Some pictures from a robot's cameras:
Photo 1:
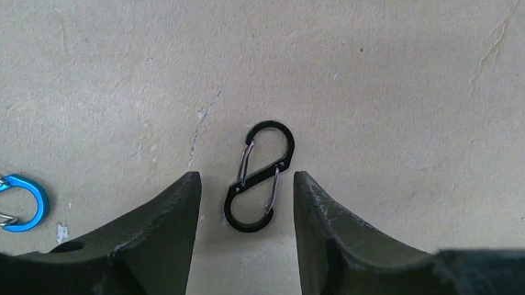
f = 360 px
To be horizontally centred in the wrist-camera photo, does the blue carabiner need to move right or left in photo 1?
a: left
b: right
b
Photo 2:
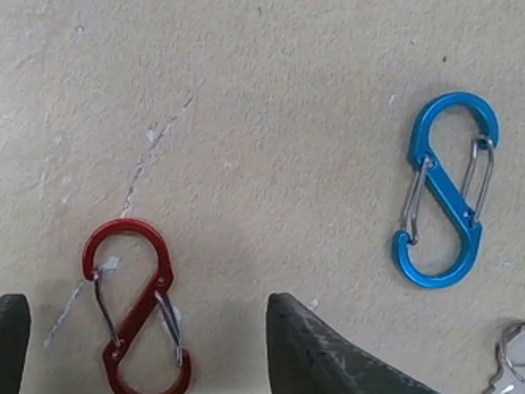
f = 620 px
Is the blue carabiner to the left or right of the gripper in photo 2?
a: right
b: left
a
